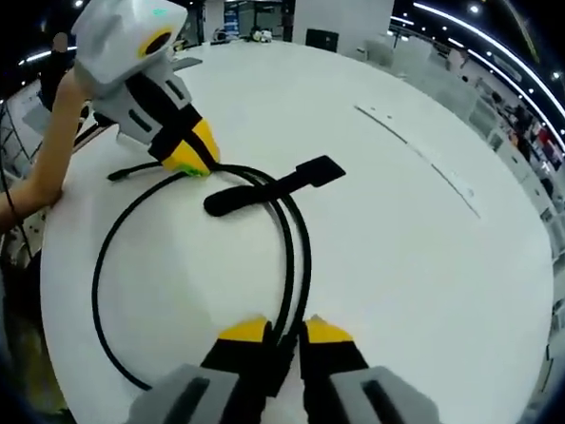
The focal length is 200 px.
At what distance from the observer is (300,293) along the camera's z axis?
0.13 m

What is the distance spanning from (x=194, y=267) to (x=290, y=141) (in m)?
0.18

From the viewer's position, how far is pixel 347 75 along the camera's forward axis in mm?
483

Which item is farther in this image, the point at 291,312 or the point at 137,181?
the point at 137,181

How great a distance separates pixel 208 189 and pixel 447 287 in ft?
0.82

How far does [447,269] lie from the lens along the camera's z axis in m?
0.14

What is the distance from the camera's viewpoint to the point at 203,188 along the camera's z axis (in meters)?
0.18

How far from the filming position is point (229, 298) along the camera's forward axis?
0.12m

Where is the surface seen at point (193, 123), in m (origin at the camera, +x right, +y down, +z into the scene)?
(-0.084, -0.085, 0.163)

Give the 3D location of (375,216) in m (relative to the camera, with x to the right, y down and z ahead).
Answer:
(0.087, 0.003, 0.174)

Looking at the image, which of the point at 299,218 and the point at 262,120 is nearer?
the point at 299,218

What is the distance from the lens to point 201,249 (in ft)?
0.48

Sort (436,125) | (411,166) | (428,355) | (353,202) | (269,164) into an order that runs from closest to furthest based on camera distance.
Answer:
(428,355) → (353,202) → (269,164) → (411,166) → (436,125)

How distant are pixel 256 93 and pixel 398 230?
32.8 centimetres

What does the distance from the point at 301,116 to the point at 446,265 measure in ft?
0.89

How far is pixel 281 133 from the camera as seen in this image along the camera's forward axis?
0.794 ft

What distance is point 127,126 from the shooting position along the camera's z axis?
0.11 metres

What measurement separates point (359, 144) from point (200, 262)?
0.768ft

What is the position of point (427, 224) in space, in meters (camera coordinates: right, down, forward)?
(0.155, 0.012, 0.173)

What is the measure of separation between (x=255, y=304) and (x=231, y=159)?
151 mm

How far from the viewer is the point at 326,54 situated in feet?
2.44

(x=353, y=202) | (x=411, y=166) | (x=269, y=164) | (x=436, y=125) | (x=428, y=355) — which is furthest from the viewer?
(x=436, y=125)

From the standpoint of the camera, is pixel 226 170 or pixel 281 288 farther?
pixel 226 170
